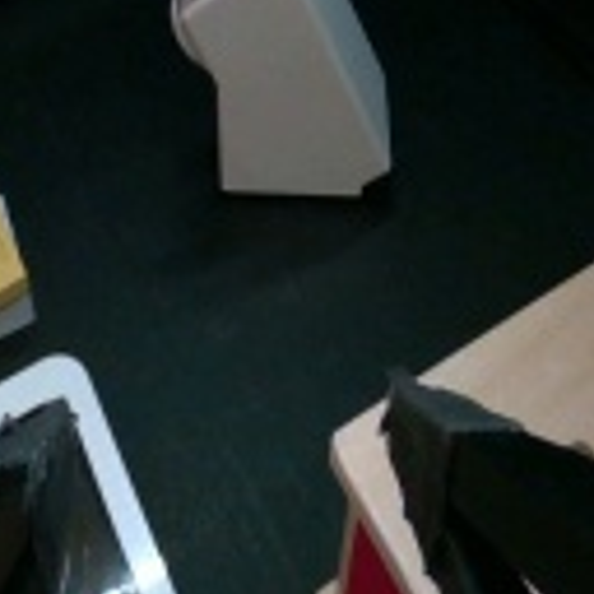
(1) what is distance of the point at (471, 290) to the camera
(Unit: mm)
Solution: Its depth is about 445 millimeters.
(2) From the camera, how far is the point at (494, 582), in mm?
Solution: Maybe 122 millimeters.
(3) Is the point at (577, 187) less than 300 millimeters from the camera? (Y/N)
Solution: N
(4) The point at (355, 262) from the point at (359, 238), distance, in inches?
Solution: The distance is about 0.6 inches.
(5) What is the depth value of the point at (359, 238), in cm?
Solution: 46.1 centimeters, roughly.
